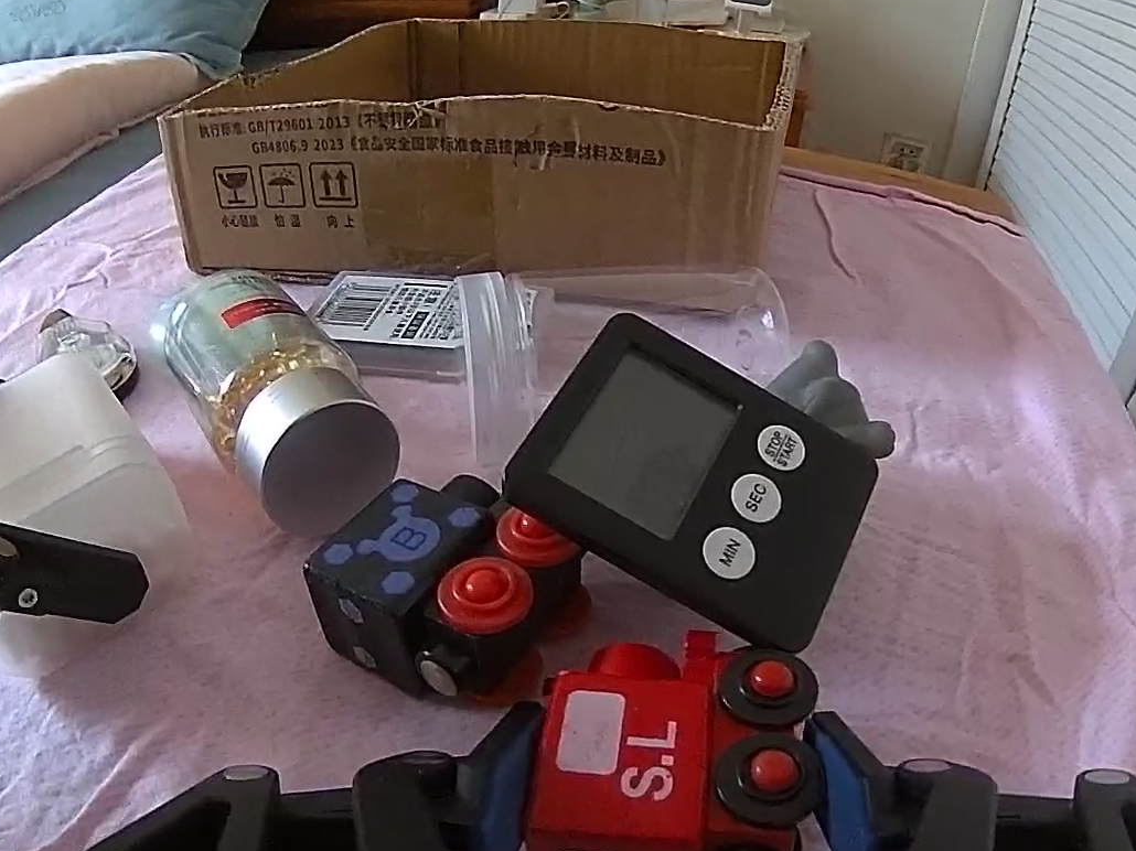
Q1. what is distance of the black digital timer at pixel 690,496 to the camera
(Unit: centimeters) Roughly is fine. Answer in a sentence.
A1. The camera is separated from the black digital timer at pixel 690,496 by 16 centimeters.

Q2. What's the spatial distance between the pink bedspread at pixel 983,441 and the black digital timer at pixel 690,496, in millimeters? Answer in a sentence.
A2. The direct distance between the pink bedspread at pixel 983,441 and the black digital timer at pixel 690,496 works out to 143 millimeters.

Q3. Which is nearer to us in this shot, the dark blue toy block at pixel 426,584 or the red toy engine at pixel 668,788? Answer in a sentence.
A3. Measured from the camera, the closer of the dark blue toy block at pixel 426,584 and the red toy engine at pixel 668,788 is the red toy engine.

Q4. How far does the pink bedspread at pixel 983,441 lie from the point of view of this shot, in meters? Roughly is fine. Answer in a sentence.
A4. The pink bedspread at pixel 983,441 sits 0.26 meters from the camera.

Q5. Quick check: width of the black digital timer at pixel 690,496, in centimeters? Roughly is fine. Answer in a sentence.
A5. A grasp on the black digital timer at pixel 690,496 requires a jaw opening of about 7 centimeters.

